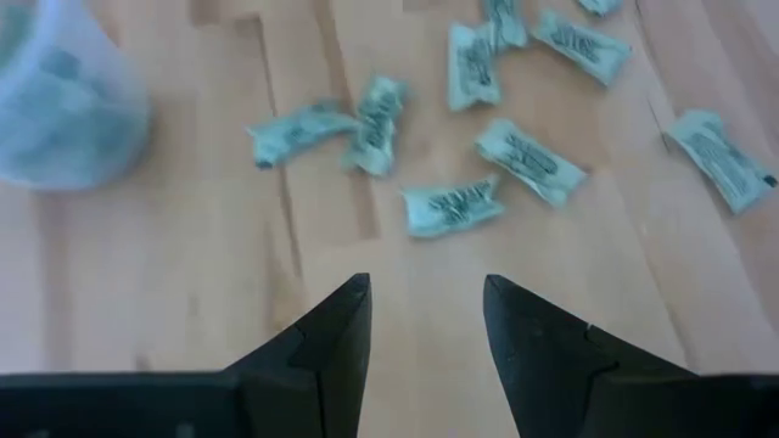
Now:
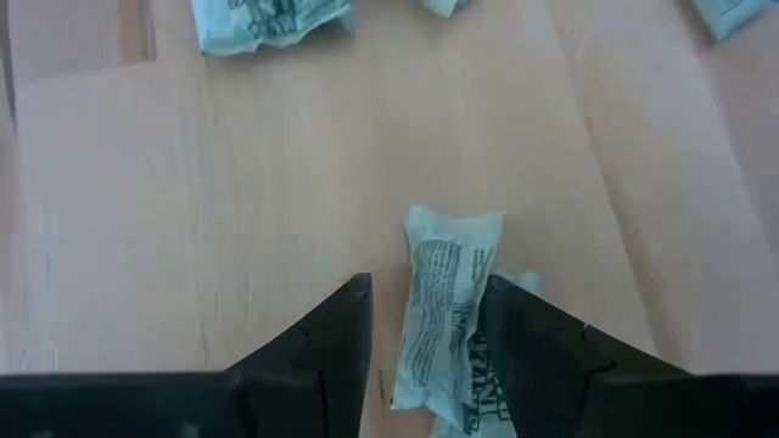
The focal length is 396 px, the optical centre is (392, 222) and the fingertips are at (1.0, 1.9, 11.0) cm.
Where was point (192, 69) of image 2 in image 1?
[403, 242]
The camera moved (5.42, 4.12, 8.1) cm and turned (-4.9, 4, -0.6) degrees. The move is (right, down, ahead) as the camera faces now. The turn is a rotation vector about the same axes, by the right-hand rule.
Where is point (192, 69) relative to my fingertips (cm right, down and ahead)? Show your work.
Match in image 1: (403, 242)
Lens distortion: small
With the camera's turn undone = (403, 242) rotated by (4.9, -4, 0.6) degrees = (375, 208)
Parallax in x = 375 − 192 = 183 px
Pixels from centre = 375 − 392 = -17 px
Depth = (focal length × move right − pixels from centre × move ahead) / parallax = (396 × 5.42 − (-17) × 8.1) / 183 = (2146.32 − (-137.7)) / 183 = 2284.02 / 183 = 12.5 cm
Right of the camera = (x − centre x) × depth / focal length = (192 − 392) × 12.5 / 396 = -6.3 cm
Down from the camera = (y − centre y) × depth / focal length = (69 − 222) × 12.5 / 396 = -4.8 cm
From the fingertips = (right, down, depth) − fingertips = (-6.3, -4.8, 12.5) − (1.0, 1.9, 11.0) = (-7.3, -6.7, 1.5) cm
Would closing now pinch that exact spot? no
